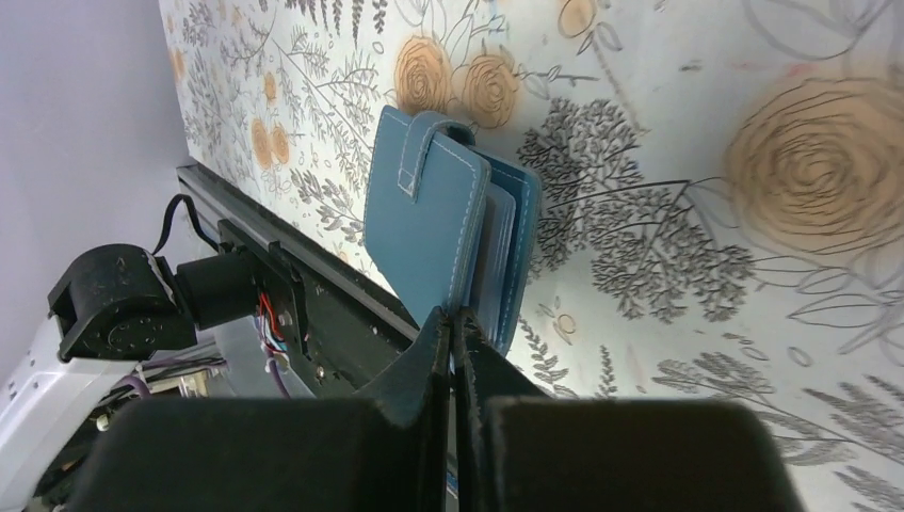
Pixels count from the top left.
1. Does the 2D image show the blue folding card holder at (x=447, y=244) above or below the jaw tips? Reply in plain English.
The blue folding card holder at (x=447, y=244) appears above the jaw tips in the 2D image.
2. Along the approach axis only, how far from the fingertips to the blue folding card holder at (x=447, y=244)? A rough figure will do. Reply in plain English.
The blue folding card holder at (x=447, y=244) is 14 millimeters ahead.
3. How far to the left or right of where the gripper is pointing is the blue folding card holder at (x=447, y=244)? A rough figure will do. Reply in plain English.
For the blue folding card holder at (x=447, y=244): 2 millimeters left.
